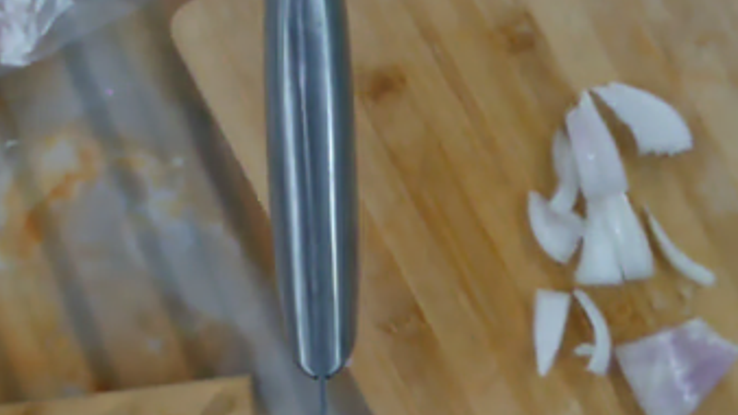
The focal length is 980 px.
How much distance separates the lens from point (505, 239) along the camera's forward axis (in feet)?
1.380

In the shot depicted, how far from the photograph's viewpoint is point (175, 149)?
43.7cm

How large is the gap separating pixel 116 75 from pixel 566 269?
21.4 cm

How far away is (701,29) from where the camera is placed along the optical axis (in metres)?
0.428

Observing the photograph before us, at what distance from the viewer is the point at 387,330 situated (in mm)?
418

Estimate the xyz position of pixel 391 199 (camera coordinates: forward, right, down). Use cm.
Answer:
(42.1, 1.0, -0.3)

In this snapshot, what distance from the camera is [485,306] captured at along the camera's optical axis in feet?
1.374

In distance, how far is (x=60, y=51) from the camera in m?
0.438

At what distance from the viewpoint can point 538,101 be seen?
0.425 metres

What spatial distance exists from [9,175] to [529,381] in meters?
0.244

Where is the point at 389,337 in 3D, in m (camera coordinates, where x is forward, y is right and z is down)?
(0.418, 0.009, 0.055)

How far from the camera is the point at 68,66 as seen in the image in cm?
43.8

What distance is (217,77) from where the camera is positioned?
16.64 inches

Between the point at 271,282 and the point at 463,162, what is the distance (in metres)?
0.099

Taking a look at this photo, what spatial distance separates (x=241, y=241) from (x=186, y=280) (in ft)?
0.098

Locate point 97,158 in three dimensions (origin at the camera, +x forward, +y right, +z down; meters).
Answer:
(0.436, -0.121, -0.022)

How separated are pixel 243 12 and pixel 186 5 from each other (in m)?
0.024
